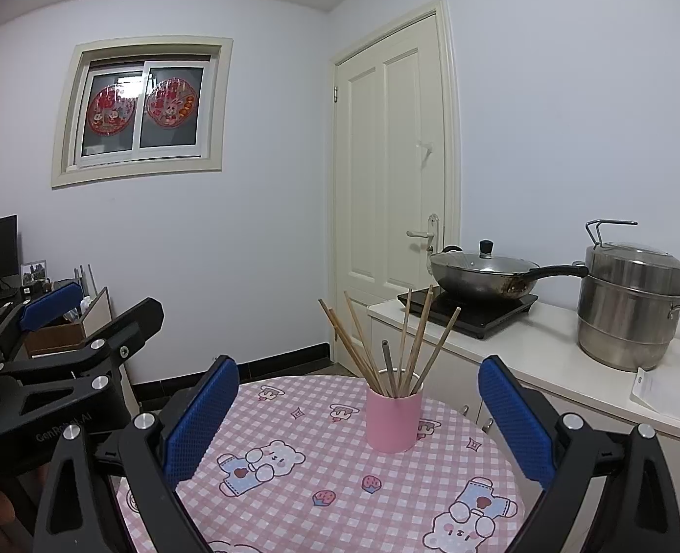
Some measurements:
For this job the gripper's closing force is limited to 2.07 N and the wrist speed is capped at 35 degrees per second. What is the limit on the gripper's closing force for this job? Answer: The gripper's closing force is limited to 2.07 N.
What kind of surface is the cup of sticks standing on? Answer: A table with a pink checked cloth
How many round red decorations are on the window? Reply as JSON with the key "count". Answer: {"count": 2}
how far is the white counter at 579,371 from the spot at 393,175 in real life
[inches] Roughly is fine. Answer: 43
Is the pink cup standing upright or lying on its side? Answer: Standing upright
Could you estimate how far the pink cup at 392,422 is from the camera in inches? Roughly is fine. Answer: 14
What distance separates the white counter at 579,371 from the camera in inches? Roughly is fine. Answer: 16
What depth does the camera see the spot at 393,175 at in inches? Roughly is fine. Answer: 51
